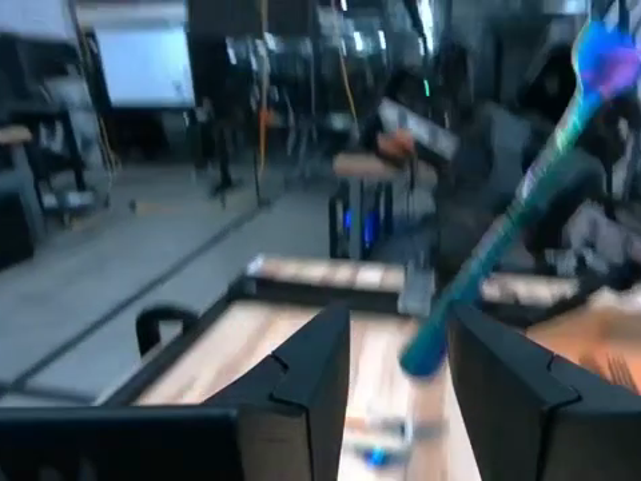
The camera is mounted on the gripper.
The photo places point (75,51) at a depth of 353 centimetres.
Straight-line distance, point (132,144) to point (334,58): 242 centimetres.
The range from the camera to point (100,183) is 420 centimetres.
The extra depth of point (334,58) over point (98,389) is 196 centimetres.
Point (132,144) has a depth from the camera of 479 centimetres.
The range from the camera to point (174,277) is 273 centimetres.
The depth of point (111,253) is 314 centimetres.
